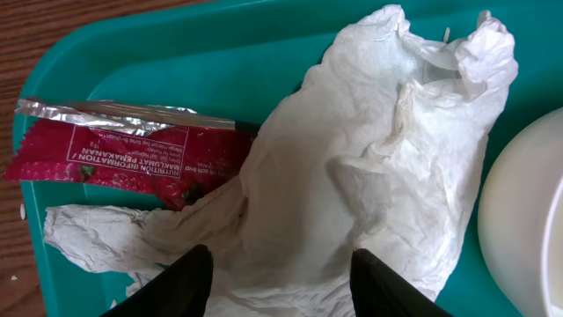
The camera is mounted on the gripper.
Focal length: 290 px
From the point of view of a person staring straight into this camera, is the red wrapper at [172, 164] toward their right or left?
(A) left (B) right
(B) right

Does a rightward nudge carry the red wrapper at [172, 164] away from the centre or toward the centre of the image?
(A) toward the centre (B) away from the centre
(A) toward the centre

